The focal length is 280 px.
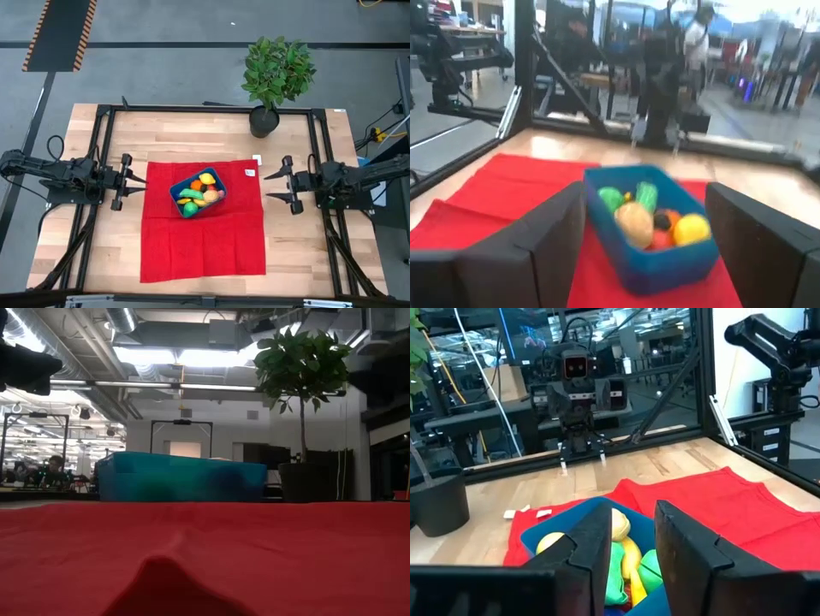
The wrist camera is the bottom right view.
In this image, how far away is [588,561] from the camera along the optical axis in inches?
2.37

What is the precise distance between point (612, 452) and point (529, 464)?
23.2cm

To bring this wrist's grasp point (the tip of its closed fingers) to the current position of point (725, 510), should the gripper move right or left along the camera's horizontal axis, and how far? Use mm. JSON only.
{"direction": "right", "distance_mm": 164}

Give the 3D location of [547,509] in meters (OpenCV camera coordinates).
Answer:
(-0.129, 0.091, 0.527)

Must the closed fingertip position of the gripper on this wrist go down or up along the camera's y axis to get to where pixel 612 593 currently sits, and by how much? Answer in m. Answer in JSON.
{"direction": "down", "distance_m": 0.098}

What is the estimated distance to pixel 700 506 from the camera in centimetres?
45.5

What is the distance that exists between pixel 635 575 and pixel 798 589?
0.848ft

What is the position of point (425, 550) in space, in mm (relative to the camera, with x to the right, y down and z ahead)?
(-326, 152, 463)

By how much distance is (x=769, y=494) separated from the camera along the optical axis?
444 millimetres

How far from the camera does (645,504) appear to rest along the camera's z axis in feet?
1.590

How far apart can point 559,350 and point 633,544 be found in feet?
1.432

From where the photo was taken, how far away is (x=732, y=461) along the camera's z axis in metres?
0.604

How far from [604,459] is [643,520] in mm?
419

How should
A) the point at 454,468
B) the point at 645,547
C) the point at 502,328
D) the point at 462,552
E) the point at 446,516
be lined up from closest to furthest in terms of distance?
the point at 645,547
the point at 462,552
the point at 446,516
the point at 454,468
the point at 502,328

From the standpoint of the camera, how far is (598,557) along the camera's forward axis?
0.064 metres

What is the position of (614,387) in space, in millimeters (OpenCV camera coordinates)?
(-1, -149, 561)

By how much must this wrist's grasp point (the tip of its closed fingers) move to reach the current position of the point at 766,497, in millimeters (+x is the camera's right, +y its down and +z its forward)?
(233, 36, 333)

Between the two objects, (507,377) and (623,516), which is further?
(507,377)

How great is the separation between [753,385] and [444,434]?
3331 millimetres

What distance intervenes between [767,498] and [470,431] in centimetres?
100.9

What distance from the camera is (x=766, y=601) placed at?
41mm

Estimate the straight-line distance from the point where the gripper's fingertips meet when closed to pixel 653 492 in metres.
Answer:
0.421

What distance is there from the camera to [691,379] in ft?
2.530

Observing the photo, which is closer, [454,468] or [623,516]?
[623,516]

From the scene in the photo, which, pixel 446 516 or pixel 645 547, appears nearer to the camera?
pixel 645 547

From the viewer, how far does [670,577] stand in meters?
0.086

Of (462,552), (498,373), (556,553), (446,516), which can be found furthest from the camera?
(498,373)
